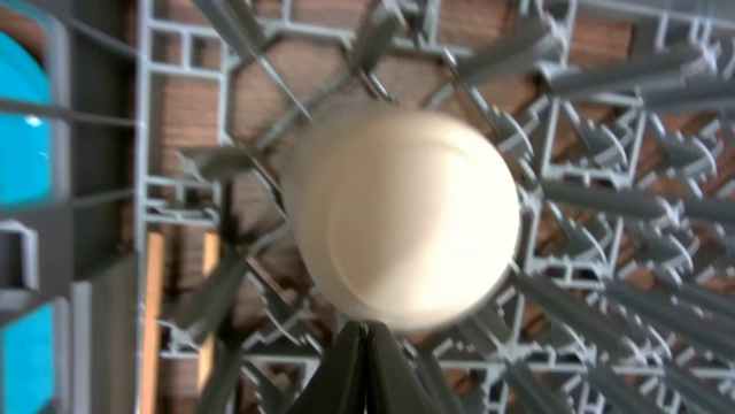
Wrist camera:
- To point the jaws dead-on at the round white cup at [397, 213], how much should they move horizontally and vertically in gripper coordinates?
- It's 0.8cm to the right and 3.3cm up in the gripper's frame.
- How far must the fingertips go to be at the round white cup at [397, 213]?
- 3.5cm in a straight line.
